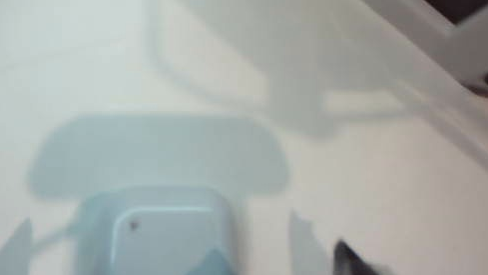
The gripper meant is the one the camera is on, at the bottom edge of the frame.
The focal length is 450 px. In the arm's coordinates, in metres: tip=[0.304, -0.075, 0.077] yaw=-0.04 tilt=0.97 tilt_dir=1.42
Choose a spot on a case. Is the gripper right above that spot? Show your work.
Case: pixel (161, 249)
Going straight down, the gripper lands at: (143, 271)
Gap right in the image ~ 0.005 m
Gap up in the image ~ 0.006 m
Image right, in the arm's axes = (cos(yaw), sin(yaw)) = (cos(-0.04), sin(-0.04)) = (0.999, -0.040)
Image up, in the arm's axes = (-sin(yaw), cos(yaw)) = (0.040, 0.999)
Move = gap right * image right + gap up * image up = 0.005 * (0.999, -0.040) + 0.006 * (0.040, 0.999) = (0.005, 0.006) m
New position = tip + move = (0.304, -0.075) + (0.005, 0.006) = (0.309, -0.069) m
Length of the move = sqrt(0.005**2 + 0.006**2) = 0.008 m
Lined up (within 0.02 m)? 0.008 < 0.02, so yes
